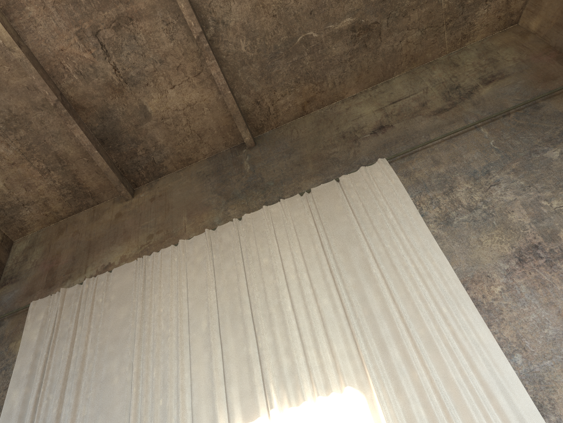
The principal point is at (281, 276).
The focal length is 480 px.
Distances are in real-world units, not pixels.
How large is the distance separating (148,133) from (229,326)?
5.59 meters

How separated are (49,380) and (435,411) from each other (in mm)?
6351

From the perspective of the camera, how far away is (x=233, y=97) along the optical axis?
1039cm

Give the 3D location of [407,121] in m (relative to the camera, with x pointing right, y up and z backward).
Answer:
(2.52, 3.12, -9.70)

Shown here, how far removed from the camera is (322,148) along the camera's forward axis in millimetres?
10130

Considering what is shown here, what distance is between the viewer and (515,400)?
17.8 ft

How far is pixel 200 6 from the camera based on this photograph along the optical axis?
365 inches

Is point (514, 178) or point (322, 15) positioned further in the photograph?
point (322, 15)

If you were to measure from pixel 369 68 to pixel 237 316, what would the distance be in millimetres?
6574

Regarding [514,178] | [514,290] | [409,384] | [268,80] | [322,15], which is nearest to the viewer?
[409,384]

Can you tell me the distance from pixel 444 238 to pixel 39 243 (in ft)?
30.9

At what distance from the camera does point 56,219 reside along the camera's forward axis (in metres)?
12.0

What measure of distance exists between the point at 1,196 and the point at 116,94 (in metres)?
3.85

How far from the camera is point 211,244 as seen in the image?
914 cm

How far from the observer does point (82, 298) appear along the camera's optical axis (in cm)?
944

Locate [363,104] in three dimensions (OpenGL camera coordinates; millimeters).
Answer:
(1800, 3799, -10654)

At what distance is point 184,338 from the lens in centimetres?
787

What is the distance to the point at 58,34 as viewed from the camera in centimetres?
920

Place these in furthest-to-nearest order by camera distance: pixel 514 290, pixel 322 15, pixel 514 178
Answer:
1. pixel 322 15
2. pixel 514 178
3. pixel 514 290

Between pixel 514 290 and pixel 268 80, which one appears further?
pixel 268 80

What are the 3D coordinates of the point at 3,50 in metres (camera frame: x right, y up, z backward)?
(-5.32, 4.32, -9.23)

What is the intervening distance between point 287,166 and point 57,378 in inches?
235

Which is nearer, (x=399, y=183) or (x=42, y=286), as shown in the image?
(x=399, y=183)
